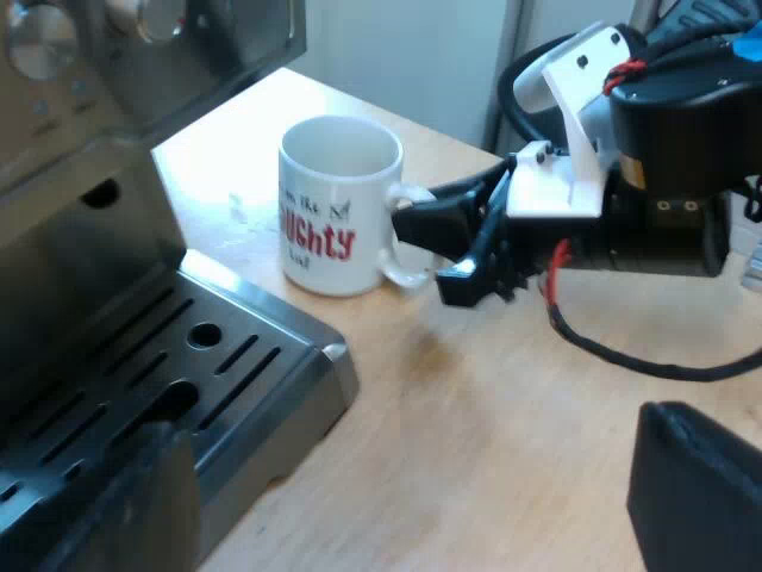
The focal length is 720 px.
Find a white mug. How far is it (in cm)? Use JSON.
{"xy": [342, 190], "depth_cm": 44.1}
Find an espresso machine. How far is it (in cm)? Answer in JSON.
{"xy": [164, 387], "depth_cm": 37.4}
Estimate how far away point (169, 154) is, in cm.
59.8
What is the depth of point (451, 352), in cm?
47.8
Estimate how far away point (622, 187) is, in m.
0.345
